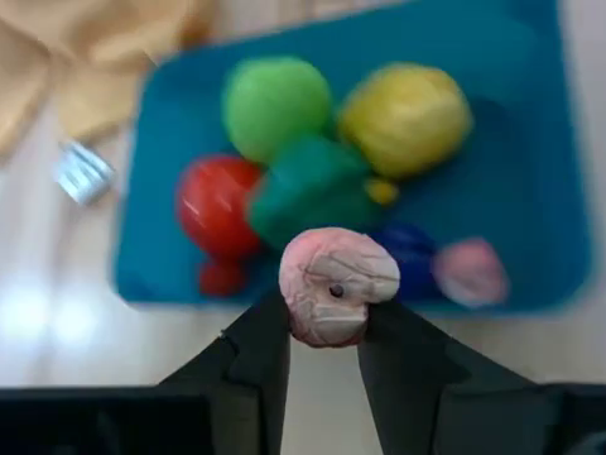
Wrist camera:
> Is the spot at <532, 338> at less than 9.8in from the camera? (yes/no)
yes
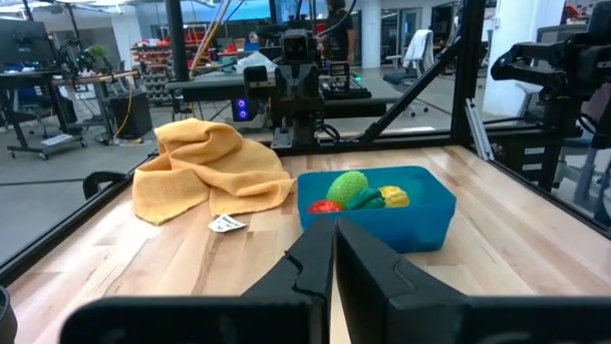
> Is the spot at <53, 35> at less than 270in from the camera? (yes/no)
yes
